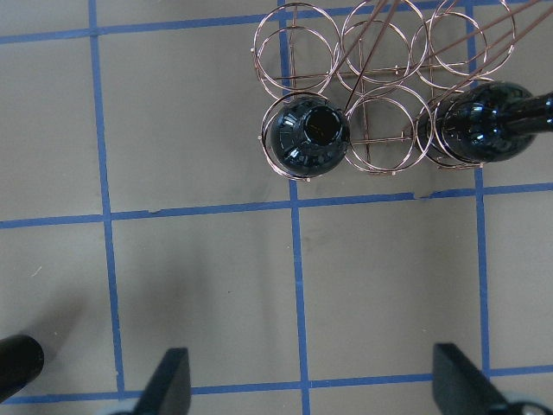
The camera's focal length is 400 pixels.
Q: I'd like the distance from the camera to the basket @ 380,52. Answer in centimetres. No need to be exact. Leave out the unit.
A: 51
Q: The basket @ 380,52, left of the hand or right of it?
A: right
